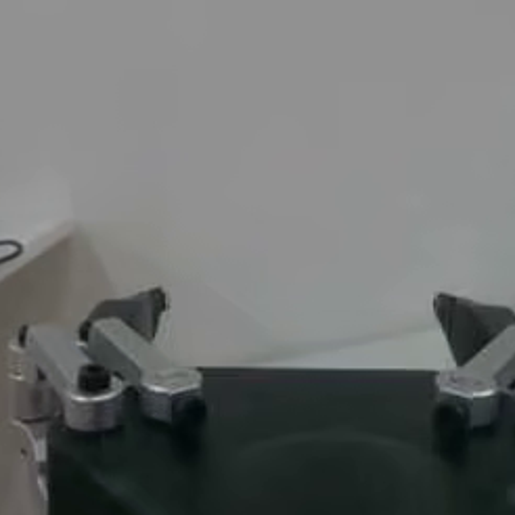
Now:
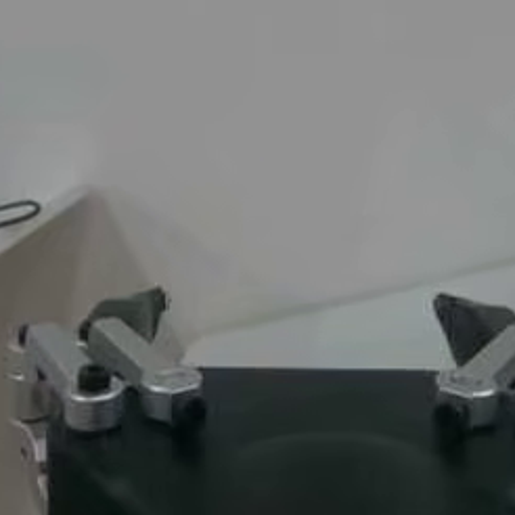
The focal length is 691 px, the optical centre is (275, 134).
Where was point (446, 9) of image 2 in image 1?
[436, 58]
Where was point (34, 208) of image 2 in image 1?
[16, 248]
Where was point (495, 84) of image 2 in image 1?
[482, 134]
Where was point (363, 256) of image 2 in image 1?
[347, 302]
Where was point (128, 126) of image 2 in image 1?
[115, 165]
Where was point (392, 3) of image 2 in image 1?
[382, 50]
